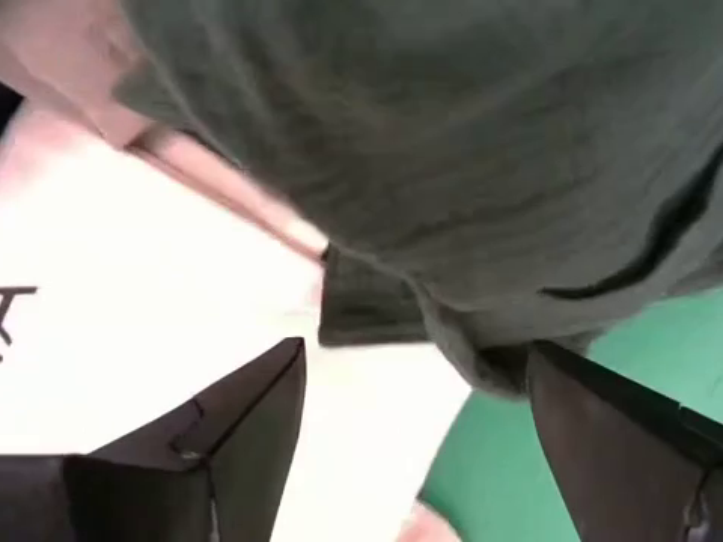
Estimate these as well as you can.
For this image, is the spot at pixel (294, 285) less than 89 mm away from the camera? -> No.
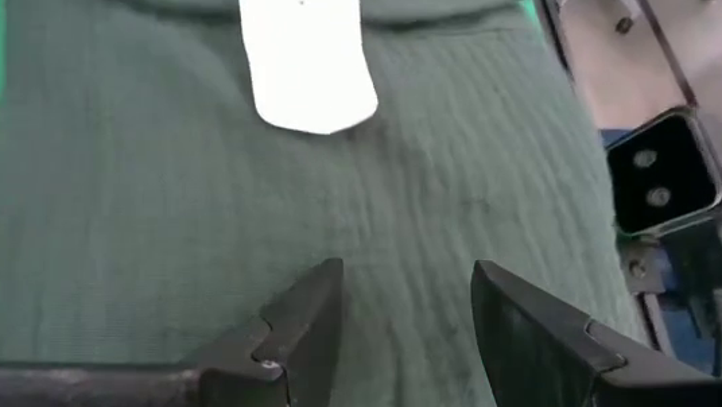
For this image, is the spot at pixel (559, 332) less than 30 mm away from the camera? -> No.
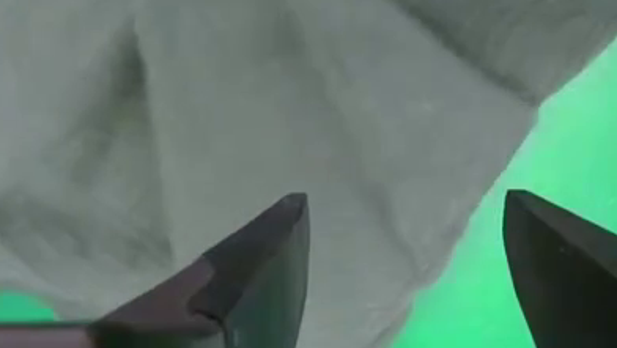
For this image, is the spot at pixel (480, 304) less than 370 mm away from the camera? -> Yes.
